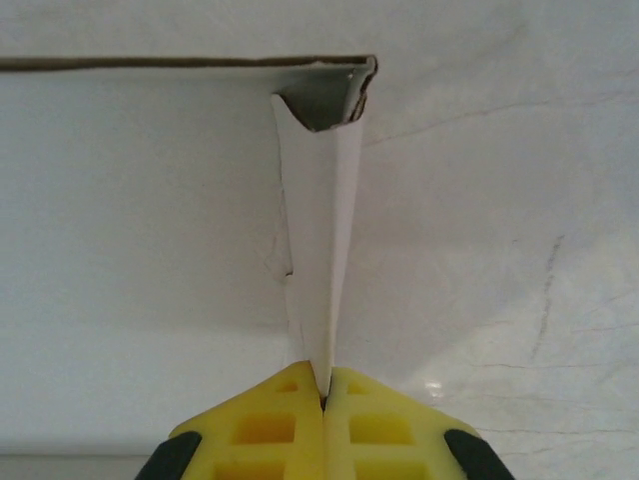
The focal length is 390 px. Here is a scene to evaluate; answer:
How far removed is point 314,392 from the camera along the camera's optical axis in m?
0.077

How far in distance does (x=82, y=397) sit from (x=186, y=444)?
0.393 ft

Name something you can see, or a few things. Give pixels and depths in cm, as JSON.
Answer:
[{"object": "box", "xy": [318, 230], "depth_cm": 12.5}]

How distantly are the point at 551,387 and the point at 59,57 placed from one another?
0.204 m

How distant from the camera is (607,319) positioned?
0.136m

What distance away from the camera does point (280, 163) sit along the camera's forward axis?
130mm

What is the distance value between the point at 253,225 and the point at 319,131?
38mm

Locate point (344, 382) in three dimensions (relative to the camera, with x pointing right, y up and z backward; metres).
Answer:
(0.006, -0.029, -0.082)

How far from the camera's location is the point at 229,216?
134 millimetres

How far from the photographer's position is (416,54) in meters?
0.120

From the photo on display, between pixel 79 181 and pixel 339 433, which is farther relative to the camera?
pixel 79 181

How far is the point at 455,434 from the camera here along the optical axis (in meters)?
0.062

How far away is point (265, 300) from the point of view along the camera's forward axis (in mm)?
140

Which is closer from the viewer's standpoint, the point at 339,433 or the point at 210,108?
the point at 339,433

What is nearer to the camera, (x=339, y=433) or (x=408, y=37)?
(x=339, y=433)

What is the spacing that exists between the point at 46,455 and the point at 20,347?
49 millimetres

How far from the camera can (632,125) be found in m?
0.122

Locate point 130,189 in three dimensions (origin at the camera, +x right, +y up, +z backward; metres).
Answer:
(-0.063, 0.018, -0.134)
